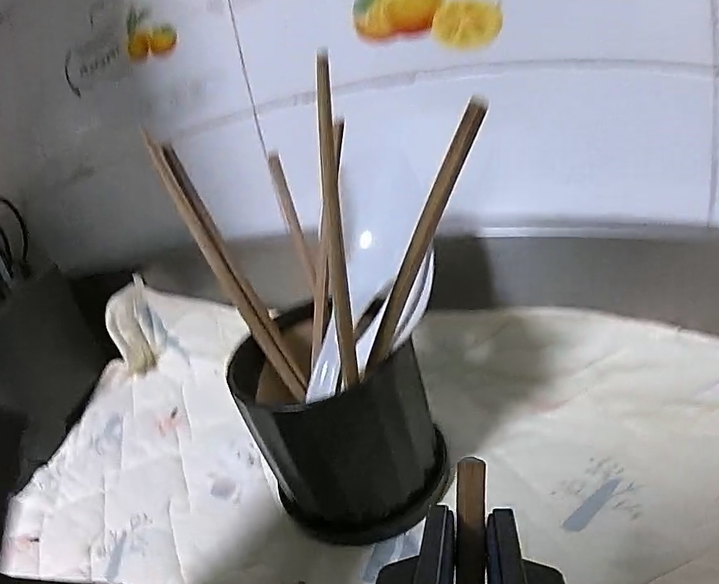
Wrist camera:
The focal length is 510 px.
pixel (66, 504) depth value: 0.372 m
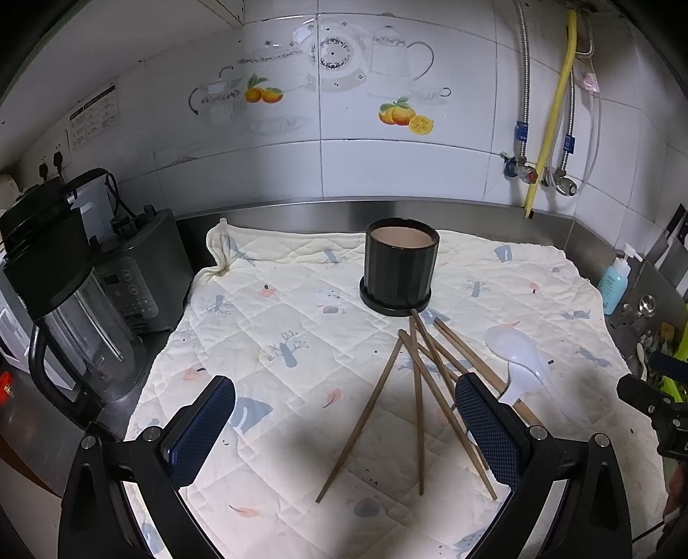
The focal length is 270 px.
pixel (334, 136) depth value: 0.414 m
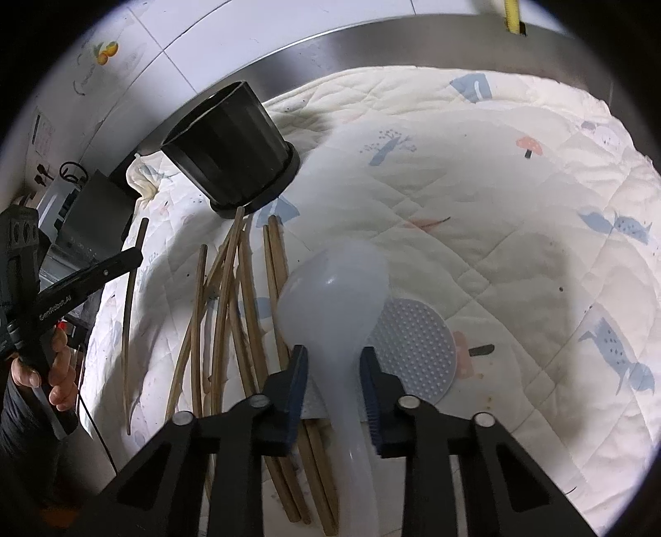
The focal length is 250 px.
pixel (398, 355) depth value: 0.128 m
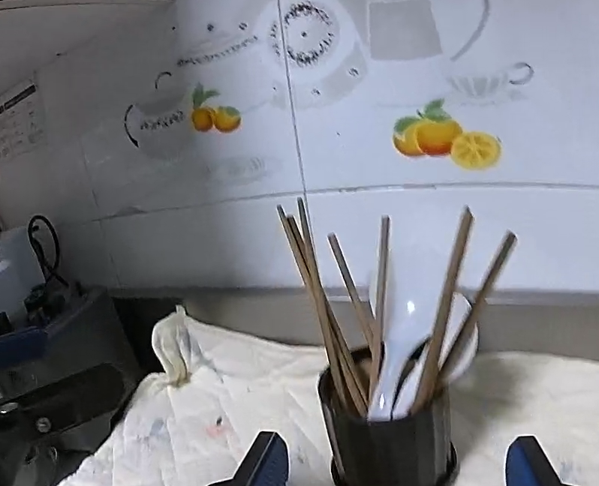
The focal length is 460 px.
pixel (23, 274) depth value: 0.569 m
